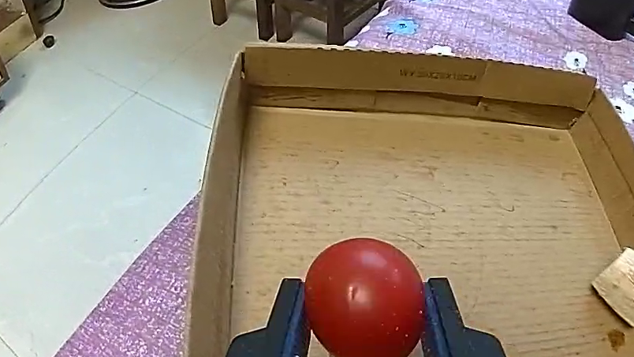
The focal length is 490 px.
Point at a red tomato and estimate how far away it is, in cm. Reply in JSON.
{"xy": [363, 289], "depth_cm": 10.5}
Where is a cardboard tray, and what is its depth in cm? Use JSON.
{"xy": [507, 178], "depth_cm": 24.5}
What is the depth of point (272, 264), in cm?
19.3
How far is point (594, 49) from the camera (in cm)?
34.1
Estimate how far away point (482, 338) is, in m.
0.094
